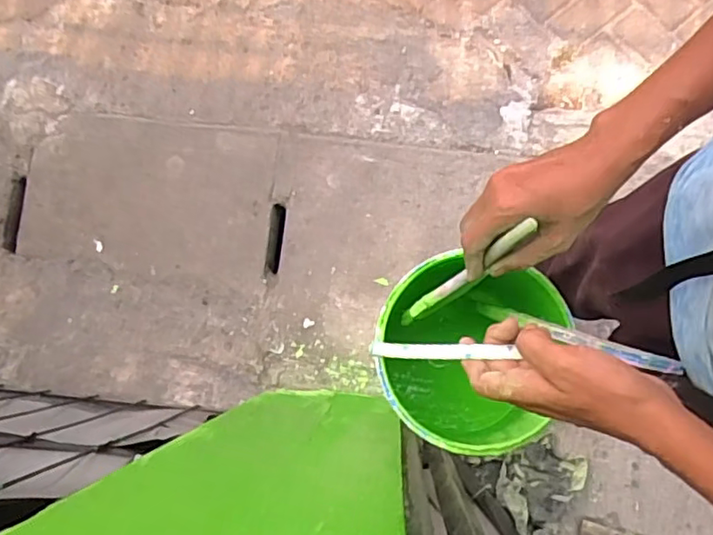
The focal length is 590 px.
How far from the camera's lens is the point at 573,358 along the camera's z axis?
1.149 ft

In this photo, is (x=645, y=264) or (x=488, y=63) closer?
(x=645, y=264)

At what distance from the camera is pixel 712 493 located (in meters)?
0.322

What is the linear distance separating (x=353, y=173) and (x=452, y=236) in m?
0.263

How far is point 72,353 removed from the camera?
1.275 m

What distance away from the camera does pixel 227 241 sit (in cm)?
134.5

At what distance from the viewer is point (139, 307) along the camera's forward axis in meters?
1.319

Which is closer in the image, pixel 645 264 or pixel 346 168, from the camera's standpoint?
pixel 645 264

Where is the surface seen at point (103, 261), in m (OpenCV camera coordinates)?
(-0.575, -0.013, 1.353)

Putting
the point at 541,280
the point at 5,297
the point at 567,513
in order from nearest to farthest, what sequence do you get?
the point at 541,280 → the point at 567,513 → the point at 5,297

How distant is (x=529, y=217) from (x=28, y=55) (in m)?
1.526

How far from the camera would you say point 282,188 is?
4.404ft

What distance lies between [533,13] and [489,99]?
0.278 meters

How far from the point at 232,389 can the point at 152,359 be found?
191mm

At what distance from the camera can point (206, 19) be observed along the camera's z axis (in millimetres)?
1510

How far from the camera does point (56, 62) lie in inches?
58.19

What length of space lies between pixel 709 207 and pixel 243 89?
111.4 centimetres

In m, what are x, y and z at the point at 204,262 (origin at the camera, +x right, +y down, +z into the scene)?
(-0.341, -0.011, 1.336)

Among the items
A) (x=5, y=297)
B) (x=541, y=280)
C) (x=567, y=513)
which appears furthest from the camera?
(x=5, y=297)

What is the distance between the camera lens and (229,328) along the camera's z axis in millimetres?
1294

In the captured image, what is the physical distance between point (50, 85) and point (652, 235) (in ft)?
4.591

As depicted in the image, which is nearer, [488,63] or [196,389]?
[196,389]

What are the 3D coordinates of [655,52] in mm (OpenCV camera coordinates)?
(740, -533, 1473)
